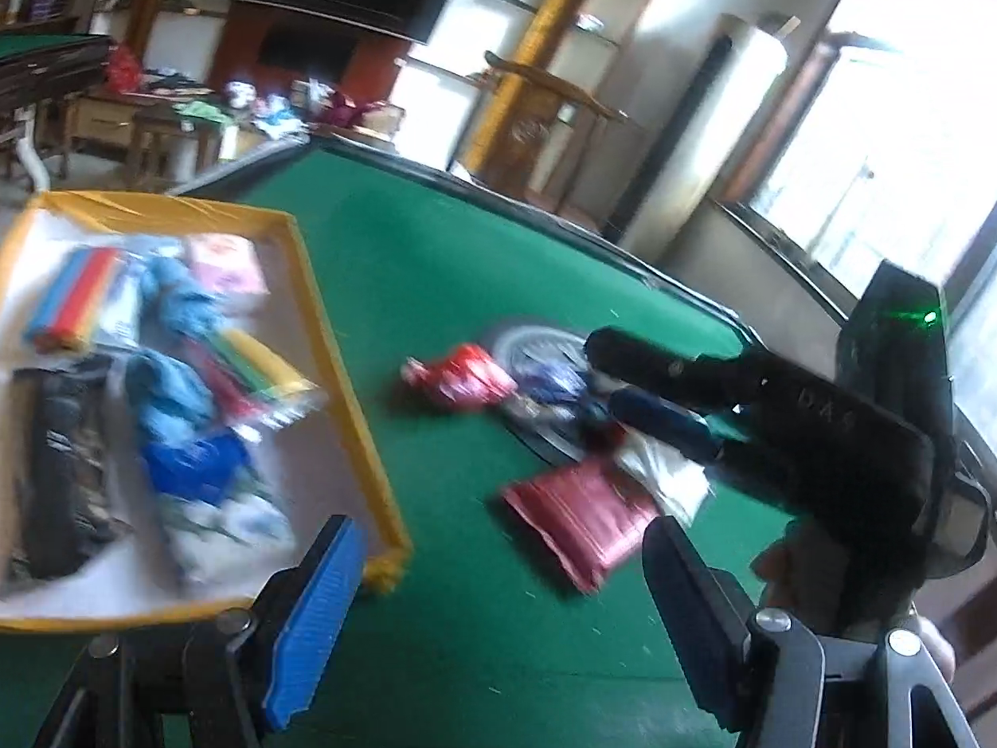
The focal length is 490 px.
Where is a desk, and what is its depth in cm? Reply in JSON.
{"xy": [509, 652], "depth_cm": 22.8}
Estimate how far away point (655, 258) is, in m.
2.188
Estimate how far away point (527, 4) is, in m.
1.780
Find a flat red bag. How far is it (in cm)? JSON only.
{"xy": [580, 516], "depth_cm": 28.4}
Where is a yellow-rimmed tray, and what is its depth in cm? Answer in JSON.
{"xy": [297, 339], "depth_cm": 28.6}
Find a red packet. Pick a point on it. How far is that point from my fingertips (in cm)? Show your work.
Where the fingertips would meet: at (502, 519), depth ≈ 13.1 cm
Red packet: at (457, 373), depth ≈ 33.0 cm
Forward = object depth - fingertip depth = 33.0 - 13.1 = 19.9 cm
Right of the fingertips ≈ -3.0 cm
Down from the fingertips ≈ -4.7 cm
Total distance = √(forward² + right² + down²) = √(19.9² + (-3.0)² + (-4.7)²) = 20.7 cm
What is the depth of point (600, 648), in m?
0.250
